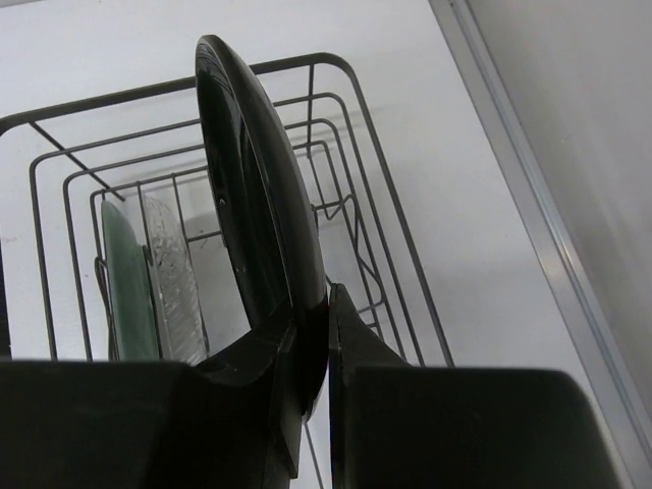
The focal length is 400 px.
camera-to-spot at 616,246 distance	15 in.
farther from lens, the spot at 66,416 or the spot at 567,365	The spot at 567,365.
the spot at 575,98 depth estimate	15 in.
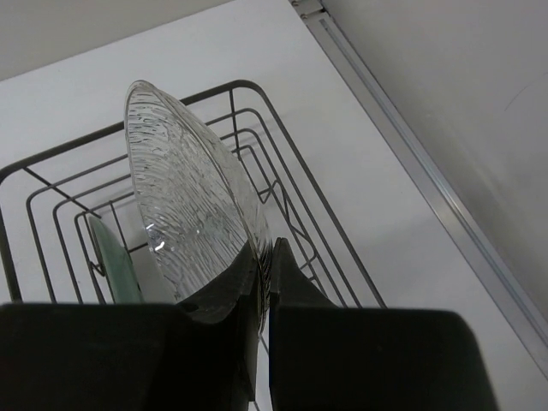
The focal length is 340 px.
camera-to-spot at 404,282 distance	15 in.
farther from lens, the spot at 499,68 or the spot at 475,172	The spot at 475,172.
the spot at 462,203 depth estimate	17 in.
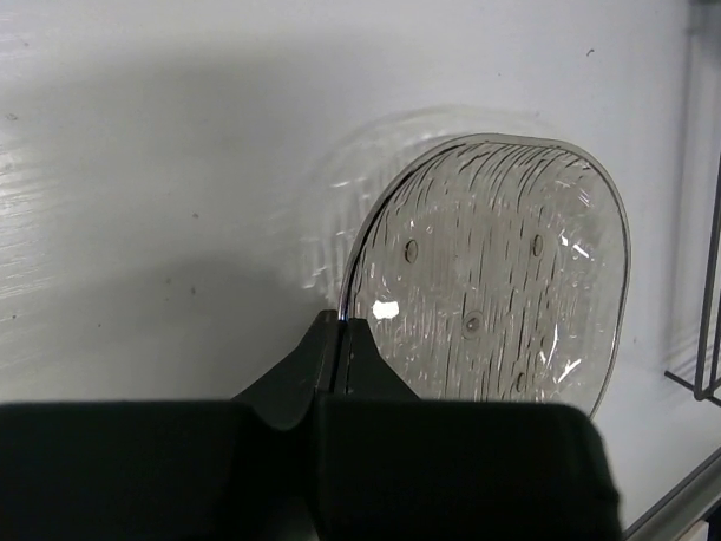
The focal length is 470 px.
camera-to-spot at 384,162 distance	6 in.
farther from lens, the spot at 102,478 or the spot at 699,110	The spot at 699,110.
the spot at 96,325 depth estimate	5 in.
